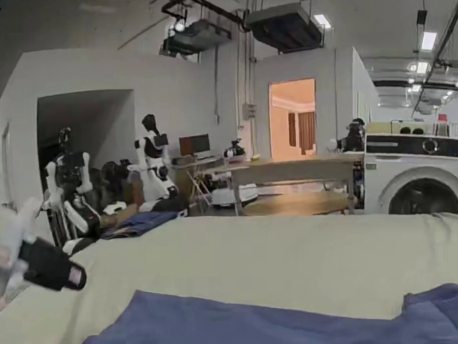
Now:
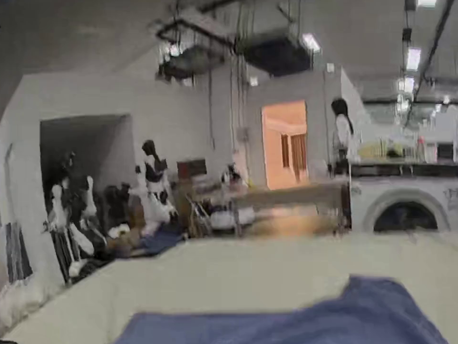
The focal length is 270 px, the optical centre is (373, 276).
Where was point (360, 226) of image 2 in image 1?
[374, 204]
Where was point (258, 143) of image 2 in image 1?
[264, 120]
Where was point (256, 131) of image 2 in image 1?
[262, 108]
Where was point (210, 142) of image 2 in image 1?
[214, 118]
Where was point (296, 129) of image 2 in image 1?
[304, 107]
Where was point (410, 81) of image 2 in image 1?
[423, 64]
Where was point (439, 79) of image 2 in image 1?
[453, 63]
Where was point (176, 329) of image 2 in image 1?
[141, 337]
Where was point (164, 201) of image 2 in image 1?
[164, 177]
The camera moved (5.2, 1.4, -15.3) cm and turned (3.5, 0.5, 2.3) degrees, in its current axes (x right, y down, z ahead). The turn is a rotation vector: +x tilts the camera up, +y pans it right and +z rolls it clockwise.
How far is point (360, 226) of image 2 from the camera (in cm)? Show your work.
Same point in image 1: (374, 204)
Lens distortion: small
With the camera's turn undone = (374, 204) rotated by (-3.5, -0.5, -2.3) degrees = (369, 221)
Shift in x = 369 − 360 = 9 px, too small to triangulate
Estimated depth ≈ 144.0 cm
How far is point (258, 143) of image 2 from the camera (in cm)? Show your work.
Same point in image 1: (264, 120)
Lens distortion: too large to triangulate
Estimated depth ≈ 568.1 cm
